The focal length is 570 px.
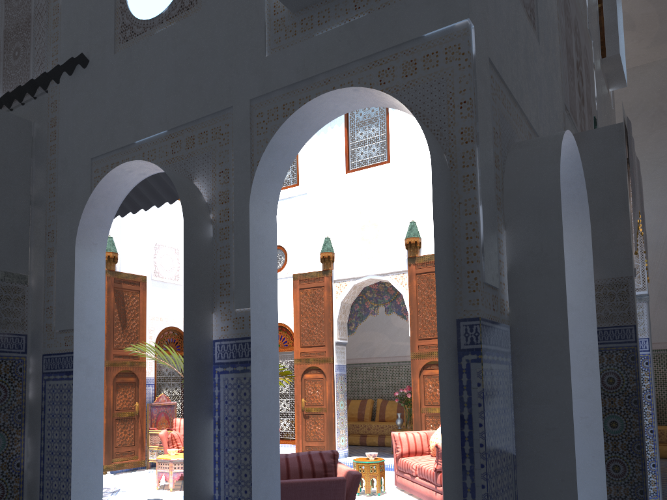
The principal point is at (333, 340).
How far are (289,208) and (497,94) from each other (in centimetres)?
613

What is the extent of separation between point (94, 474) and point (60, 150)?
1565 mm

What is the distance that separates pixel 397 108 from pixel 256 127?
1.93 ft

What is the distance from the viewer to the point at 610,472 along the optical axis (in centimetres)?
300

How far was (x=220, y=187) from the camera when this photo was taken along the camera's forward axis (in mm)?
2189

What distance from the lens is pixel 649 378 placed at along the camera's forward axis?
388 centimetres

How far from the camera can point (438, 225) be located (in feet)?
5.19

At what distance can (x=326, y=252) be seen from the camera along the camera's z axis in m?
7.34

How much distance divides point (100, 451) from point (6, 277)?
3.35 feet

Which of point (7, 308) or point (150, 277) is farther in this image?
point (150, 277)

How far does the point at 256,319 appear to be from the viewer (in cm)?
190

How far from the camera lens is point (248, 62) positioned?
2.14 meters

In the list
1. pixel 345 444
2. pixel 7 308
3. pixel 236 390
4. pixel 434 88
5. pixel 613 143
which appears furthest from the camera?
pixel 345 444

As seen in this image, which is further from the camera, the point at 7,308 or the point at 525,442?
the point at 7,308

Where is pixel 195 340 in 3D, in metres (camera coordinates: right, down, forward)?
(-0.51, 0.00, 2.08)

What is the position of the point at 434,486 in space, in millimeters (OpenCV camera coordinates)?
(831, 1205, 4712)

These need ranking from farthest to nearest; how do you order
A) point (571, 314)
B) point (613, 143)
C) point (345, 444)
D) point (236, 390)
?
point (345, 444)
point (613, 143)
point (571, 314)
point (236, 390)

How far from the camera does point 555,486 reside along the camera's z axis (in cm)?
177

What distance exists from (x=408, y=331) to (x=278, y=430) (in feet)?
24.6

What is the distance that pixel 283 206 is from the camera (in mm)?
7928

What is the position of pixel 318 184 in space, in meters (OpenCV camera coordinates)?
(-0.20, -2.08, 7.63)

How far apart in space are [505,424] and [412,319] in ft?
16.3

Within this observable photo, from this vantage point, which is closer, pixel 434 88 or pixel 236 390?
pixel 434 88
